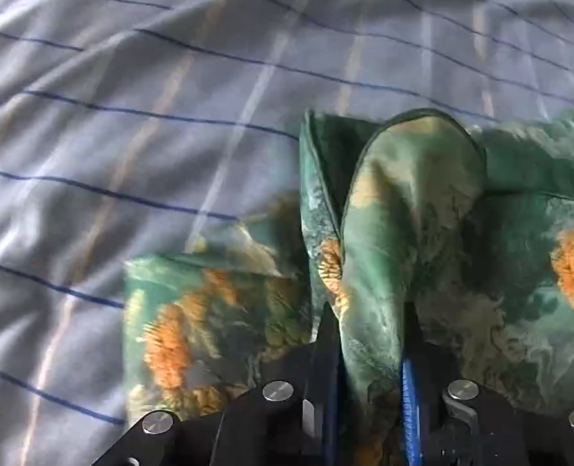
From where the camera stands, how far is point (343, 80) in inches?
9.06

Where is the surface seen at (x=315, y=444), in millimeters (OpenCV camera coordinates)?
(4, 41, 70)

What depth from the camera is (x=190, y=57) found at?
22.1 cm

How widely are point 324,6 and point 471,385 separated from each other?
0.855ft

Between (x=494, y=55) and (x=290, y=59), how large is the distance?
0.568 feet

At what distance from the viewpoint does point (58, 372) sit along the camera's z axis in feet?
0.510

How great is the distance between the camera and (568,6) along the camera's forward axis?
31.8 centimetres

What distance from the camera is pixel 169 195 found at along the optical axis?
7.58 inches

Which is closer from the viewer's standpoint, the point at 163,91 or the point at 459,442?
the point at 459,442

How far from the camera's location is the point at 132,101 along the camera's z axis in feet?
0.678

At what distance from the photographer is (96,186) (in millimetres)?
188

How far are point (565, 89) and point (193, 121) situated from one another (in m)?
0.301

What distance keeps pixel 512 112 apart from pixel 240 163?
19.5 cm

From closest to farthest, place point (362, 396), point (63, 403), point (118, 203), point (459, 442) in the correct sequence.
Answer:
point (459, 442) < point (362, 396) < point (63, 403) < point (118, 203)

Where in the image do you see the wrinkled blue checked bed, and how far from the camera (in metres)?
[178,46], 0.219 metres

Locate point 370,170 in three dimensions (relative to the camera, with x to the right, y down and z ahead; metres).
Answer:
(0.025, -0.019, 0.117)

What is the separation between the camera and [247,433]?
69mm

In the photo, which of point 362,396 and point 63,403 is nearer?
point 362,396
